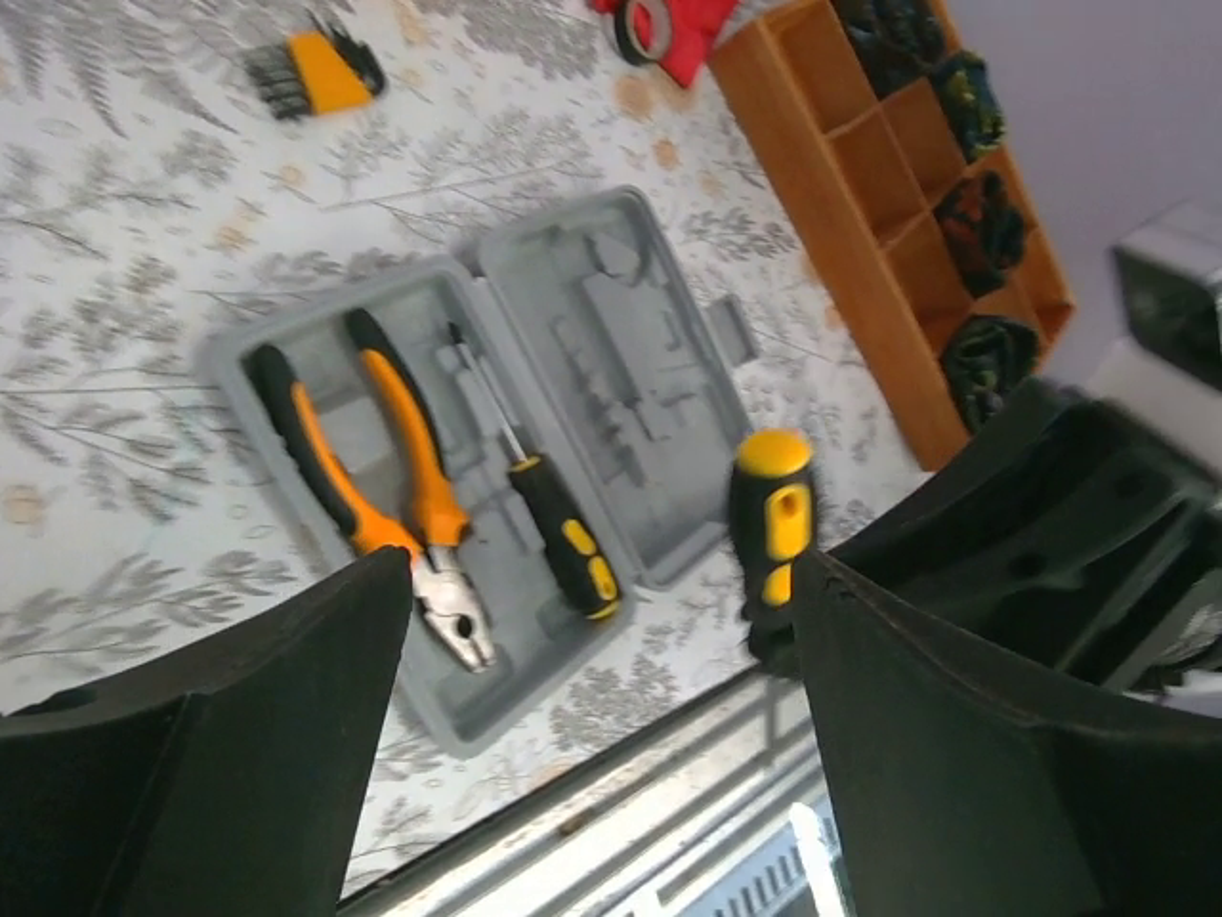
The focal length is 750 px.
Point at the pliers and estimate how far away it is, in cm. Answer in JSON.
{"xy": [447, 600], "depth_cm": 32.1}
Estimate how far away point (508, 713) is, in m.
0.327
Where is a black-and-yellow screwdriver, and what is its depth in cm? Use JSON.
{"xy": [579, 564], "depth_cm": 35.5}
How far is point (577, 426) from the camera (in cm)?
39.0
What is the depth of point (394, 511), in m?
0.321
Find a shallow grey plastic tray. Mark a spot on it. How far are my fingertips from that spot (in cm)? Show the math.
Where the fingertips would meet: at (596, 561), depth ≈ 14.9 cm
Shallow grey plastic tray: at (608, 367), depth ≈ 40.2 cm
Ahead = object depth - fingertip depth = 40.2 - 14.9 = 25.3 cm
Right of the fingertips ≈ 0.0 cm
Down from the fingertips ≈ -7.3 cm
Straight-line distance = √(ahead² + right² + down²) = √(25.3² + 0.0² + (-7.3)²) = 26.3 cm
